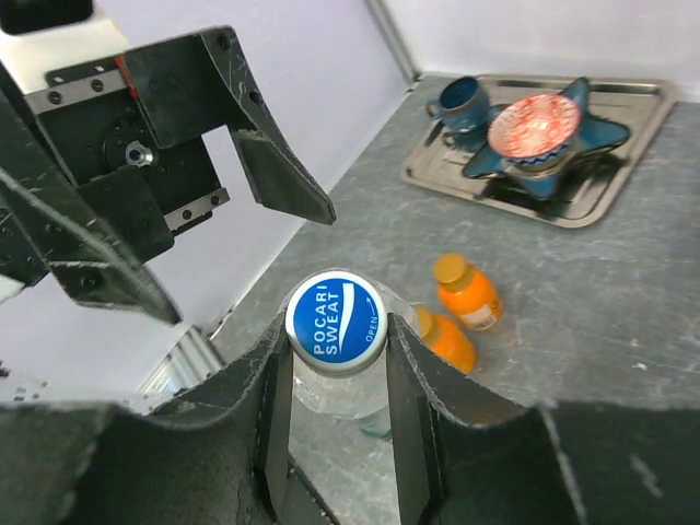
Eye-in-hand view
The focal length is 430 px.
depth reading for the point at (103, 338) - 77cm
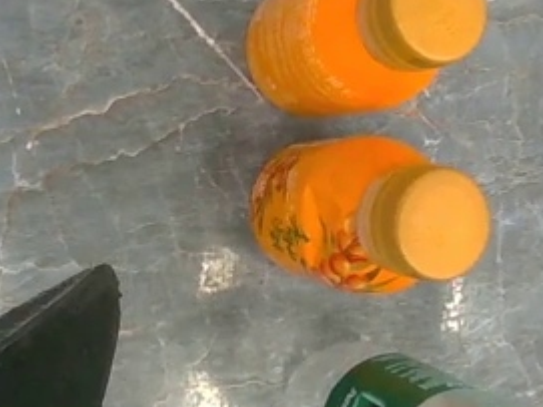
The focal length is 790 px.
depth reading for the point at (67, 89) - 33cm
